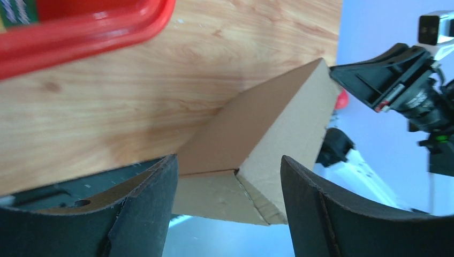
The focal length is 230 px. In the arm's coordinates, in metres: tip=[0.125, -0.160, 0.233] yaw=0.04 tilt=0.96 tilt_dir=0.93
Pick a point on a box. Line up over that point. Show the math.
Box: at (267, 134)
Going straight down, the gripper lands at: (115, 116)
Error right in the image ≈ 0.069 m
Error up in the image ≈ 0.002 m
Image right, in the arm's axes = (cos(yaw), sin(yaw)) = (cos(0.04), sin(0.04)) = (0.999, 0.040)
Image up, in the arm's axes = (-sin(yaw), cos(yaw)) = (-0.040, 0.999)
Move = error right × image right + error up × image up = 0.069 × (0.999, 0.040) + 0.002 × (-0.040, 0.999) = (0.069, 0.005) m
New position = tip + move = (0.125, -0.160) + (0.069, 0.005) = (0.194, -0.155) m
Length of the move = √(0.069² + 0.005²) = 0.069 m
Lined up already (within 0.02 m)? 0.069 ≥ 0.02, so no
